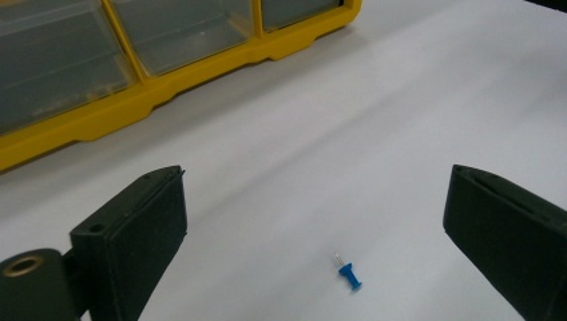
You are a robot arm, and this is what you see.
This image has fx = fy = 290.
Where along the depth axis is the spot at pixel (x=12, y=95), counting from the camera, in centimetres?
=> Around 19.9 cm.
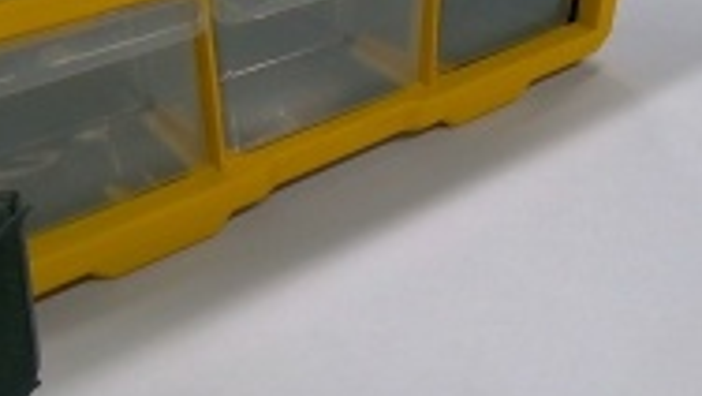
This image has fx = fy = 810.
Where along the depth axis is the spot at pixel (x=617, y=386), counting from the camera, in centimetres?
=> Around 28.3 cm.
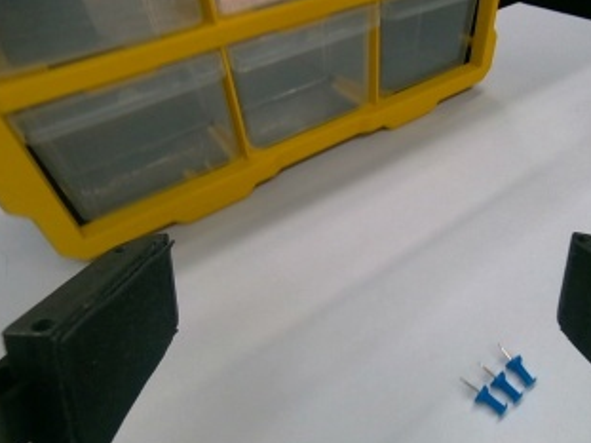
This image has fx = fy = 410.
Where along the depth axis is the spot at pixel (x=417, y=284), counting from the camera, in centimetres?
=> Around 23.8 cm.
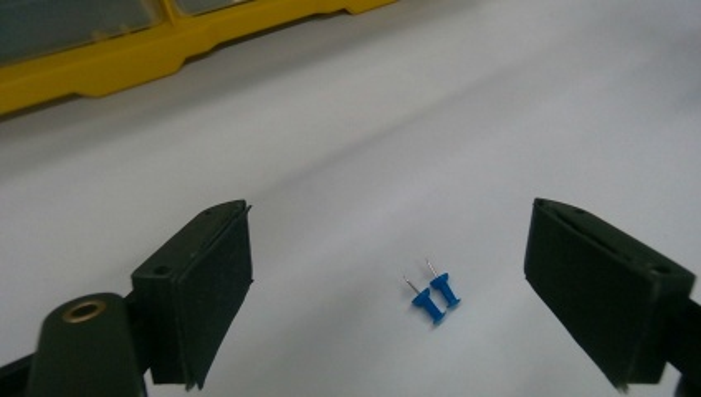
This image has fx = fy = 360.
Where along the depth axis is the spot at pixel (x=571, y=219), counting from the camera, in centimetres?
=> Around 8.1 cm.
